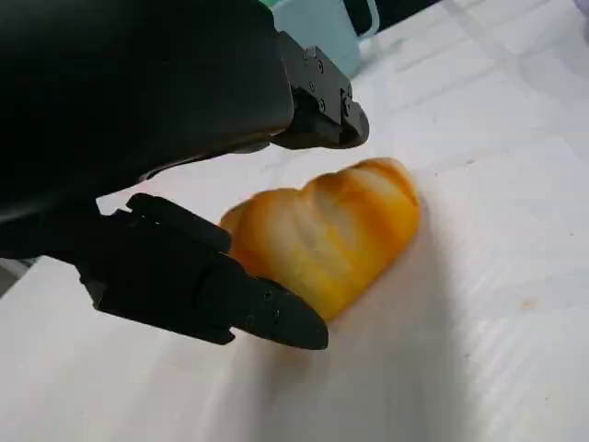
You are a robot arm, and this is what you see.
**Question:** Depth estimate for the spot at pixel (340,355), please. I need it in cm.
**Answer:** 14.4 cm

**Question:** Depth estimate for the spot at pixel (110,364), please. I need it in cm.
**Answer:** 22.2 cm

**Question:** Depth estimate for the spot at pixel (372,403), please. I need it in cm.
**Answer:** 12.3 cm

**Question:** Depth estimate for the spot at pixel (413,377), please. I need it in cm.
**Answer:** 12.3 cm

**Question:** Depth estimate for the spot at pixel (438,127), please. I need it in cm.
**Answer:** 23.3 cm

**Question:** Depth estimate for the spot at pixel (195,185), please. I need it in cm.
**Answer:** 39.8 cm

